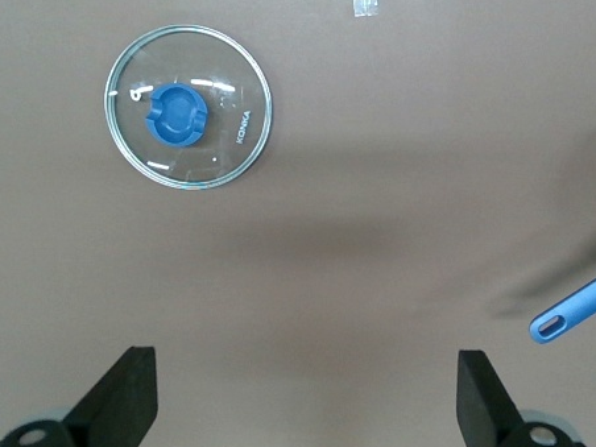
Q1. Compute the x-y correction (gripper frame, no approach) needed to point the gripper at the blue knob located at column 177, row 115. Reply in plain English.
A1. The planar move that aligns the end effector with the blue knob located at column 177, row 115 is 15.0 centimetres to the left and 8.2 centimetres up.

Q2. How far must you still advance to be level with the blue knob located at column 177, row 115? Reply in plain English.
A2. Along the tool axis, the blue knob located at column 177, row 115 sits beyond the tool tip by 34.0 centimetres.

